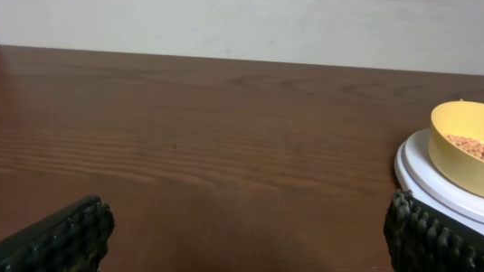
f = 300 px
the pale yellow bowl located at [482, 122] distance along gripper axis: 8.7 inches.
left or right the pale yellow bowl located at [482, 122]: Right.
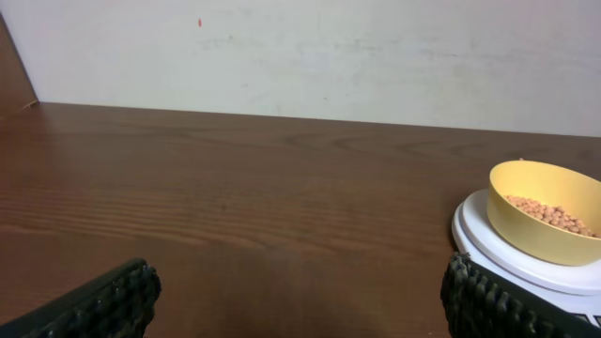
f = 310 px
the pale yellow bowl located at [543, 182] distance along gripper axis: 8.7 inches.
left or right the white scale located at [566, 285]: Right.
